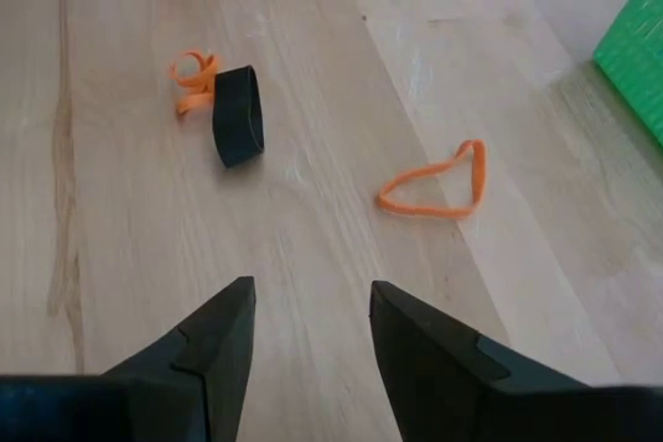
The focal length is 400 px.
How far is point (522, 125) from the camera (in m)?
0.247
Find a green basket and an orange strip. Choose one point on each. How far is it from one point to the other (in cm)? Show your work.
Green basket: pixel (632, 55), depth ≈ 25.0 cm
Orange strip: pixel (407, 209), depth ≈ 21.0 cm
Difference across the image ≈ 18.4 cm
Depth difference = 25.0 - 21.0 = 4.0 cm
Distance = √(difference across the image² + depth difference²) = √(18.4² + 4.0²) = 18.8 cm
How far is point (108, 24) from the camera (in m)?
0.243
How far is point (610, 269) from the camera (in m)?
0.211
